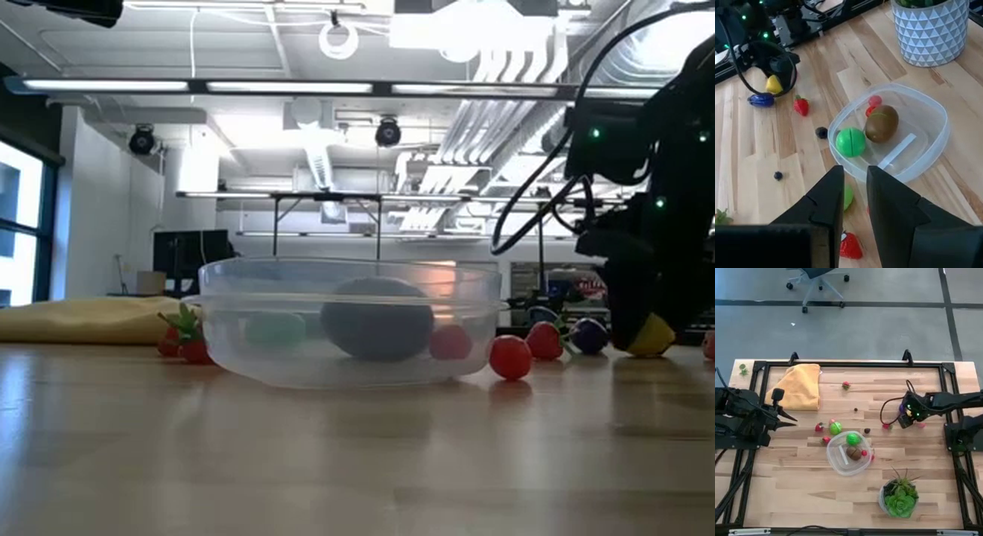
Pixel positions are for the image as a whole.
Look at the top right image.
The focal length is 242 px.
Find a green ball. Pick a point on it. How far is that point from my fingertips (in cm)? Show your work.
Where the fingertips would meet: pixel (859, 178), depth ~ 11.0 cm
Green ball: pixel (850, 141), depth ~ 37.3 cm
Ahead = object depth - fingertip depth = 37.3 - 11.0 = 26.3 cm
Right of the fingertips ~ 1.1 cm
Down from the fingertips ~ -1.1 cm
Total distance = sqrt(ahead**2 + right**2 + down**2) = sqrt(26.3**2 + 1.1**2 + (-1.1)**2) = 26.3 cm
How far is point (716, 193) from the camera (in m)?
0.472
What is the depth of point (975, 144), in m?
0.360
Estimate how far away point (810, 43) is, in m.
0.677
